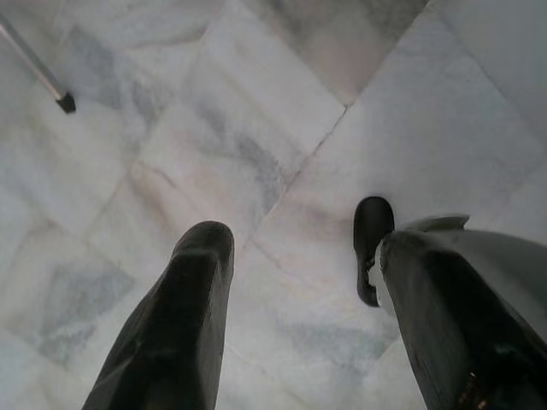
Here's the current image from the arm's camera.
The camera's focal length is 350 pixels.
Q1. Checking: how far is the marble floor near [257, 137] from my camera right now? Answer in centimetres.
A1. The camera is 64.2 cm from the marble floor near [257, 137].

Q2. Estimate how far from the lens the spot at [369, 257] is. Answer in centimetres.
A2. The camera is 58.9 cm from the spot at [369, 257].

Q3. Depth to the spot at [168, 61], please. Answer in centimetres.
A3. Approximately 65.7 cm.

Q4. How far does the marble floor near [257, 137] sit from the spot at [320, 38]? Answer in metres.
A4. 0.213 m or so.

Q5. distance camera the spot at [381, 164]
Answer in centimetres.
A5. About 61.9 cm.

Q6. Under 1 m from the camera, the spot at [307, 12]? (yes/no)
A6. yes

